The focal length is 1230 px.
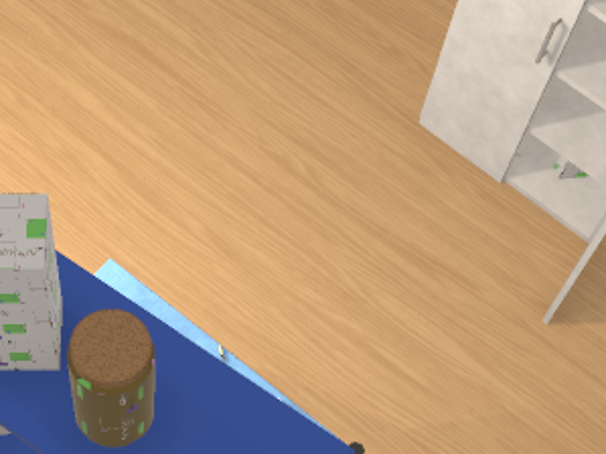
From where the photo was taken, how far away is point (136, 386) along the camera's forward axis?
1.000 metres

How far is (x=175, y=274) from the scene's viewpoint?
286.7cm

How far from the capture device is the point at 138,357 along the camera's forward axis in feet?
3.256

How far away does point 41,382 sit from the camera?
112.9cm

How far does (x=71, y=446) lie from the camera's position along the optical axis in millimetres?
1099

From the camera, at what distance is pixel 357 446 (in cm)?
113.1
